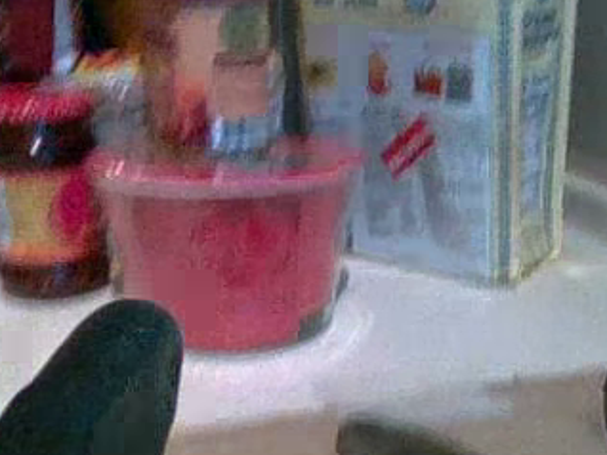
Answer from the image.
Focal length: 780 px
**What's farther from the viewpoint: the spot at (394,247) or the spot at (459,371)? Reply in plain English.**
The spot at (394,247) lies farther out.

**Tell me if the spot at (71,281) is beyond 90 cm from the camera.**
nope

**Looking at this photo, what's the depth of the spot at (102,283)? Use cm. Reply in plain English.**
Depth: 43.0 cm.

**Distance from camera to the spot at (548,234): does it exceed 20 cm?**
yep

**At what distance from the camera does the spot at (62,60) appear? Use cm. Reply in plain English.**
It's roughly 44.3 cm from the lens.

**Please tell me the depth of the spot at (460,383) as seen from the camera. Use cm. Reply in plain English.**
Roughly 32.6 cm from the viewpoint.

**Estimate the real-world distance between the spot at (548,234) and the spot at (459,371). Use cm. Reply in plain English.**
15.8 cm or so.

